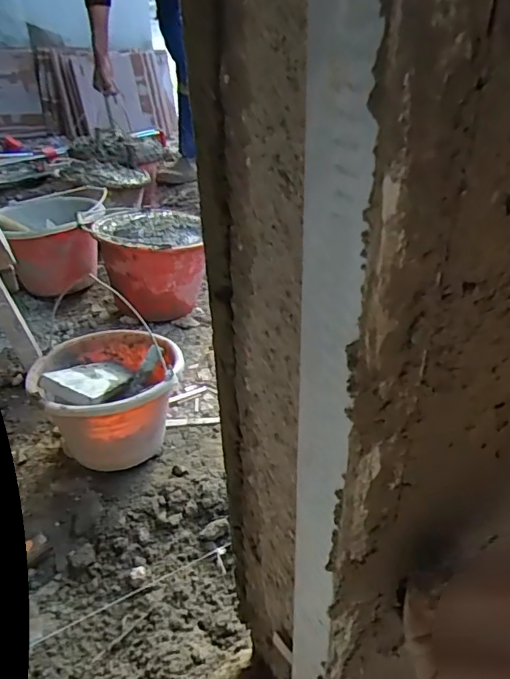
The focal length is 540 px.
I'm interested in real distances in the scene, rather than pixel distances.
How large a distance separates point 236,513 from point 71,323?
1021 mm

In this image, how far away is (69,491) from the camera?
88.5 cm

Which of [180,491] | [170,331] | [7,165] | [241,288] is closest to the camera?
[241,288]

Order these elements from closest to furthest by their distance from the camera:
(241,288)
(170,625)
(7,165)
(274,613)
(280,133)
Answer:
(280,133) < (241,288) < (274,613) < (170,625) < (7,165)

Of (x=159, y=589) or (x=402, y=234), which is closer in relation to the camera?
(x=402, y=234)

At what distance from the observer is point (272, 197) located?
230 mm

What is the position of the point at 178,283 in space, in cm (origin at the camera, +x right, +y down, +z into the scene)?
(-17.6, -13.0, 123.3)

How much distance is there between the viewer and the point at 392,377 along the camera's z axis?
0.180 meters

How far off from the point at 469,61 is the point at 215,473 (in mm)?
827

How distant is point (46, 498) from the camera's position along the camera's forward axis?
869 mm

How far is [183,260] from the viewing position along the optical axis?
3.937 feet

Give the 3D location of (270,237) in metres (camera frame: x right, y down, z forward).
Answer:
(0.007, -0.046, 0.244)

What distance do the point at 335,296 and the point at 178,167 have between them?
2.163 meters

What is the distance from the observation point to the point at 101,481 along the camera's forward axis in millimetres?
897

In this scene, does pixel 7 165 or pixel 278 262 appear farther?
pixel 7 165

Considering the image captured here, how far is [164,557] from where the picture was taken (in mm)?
772

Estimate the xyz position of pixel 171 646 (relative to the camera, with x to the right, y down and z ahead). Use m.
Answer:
(-0.101, 0.373, 0.650)

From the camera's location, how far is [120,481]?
0.898m

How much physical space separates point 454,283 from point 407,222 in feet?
0.119

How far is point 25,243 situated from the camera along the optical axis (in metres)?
1.277

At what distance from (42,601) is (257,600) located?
412 millimetres

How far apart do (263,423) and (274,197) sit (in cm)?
15.1

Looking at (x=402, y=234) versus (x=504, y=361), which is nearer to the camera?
(x=402, y=234)
